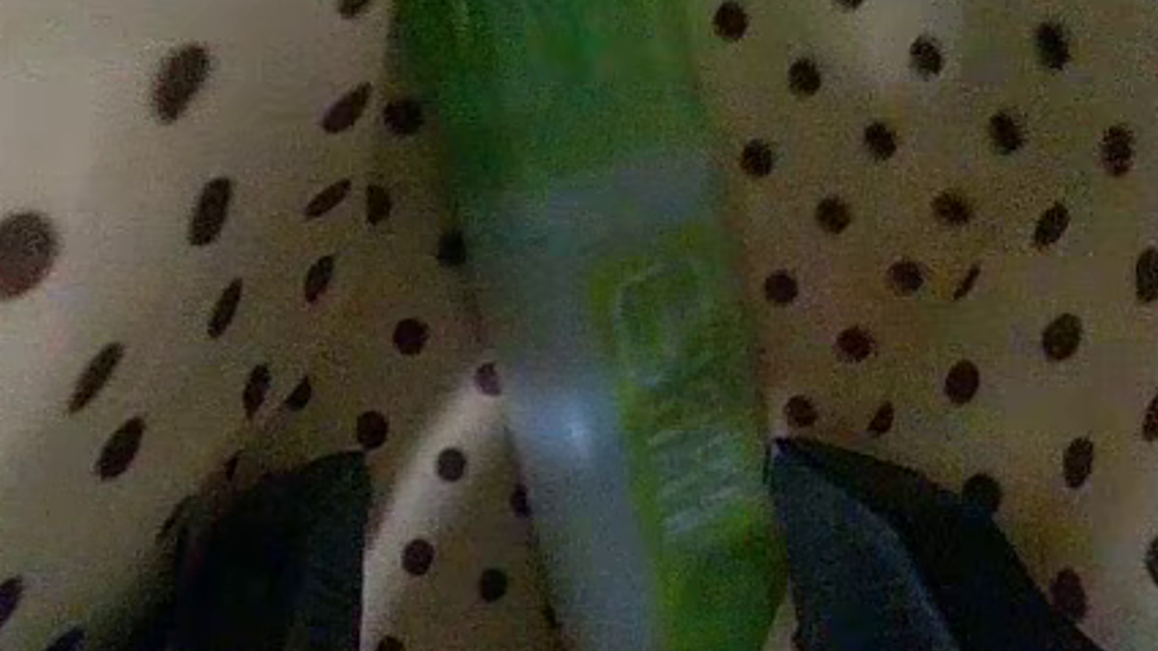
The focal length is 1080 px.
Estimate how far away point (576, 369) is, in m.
0.102
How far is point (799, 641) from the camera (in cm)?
10.1
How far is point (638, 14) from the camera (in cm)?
9.4
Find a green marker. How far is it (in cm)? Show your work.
Location: (595, 279)
Edge pixels: (491, 337), (740, 288)
Apparent span = √((740 - 491)² + (337 - 288)²) = 254 px
Physical span ≈ 2.4 cm
Depth = focal length × physical span / apparent span = 1080 × 2.4 / 254 = 10.2 cm
